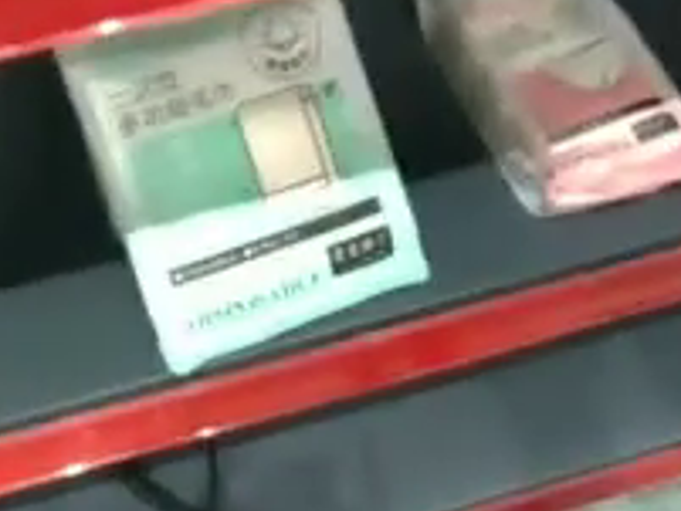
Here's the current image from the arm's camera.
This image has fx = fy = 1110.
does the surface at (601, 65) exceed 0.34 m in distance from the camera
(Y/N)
Y.
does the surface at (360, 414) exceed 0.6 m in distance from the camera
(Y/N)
Y.
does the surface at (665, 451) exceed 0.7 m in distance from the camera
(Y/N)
Y.
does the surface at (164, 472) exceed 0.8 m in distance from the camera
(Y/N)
Y.
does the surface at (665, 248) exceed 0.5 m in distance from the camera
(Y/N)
Y.
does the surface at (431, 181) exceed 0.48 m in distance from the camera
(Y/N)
Y.
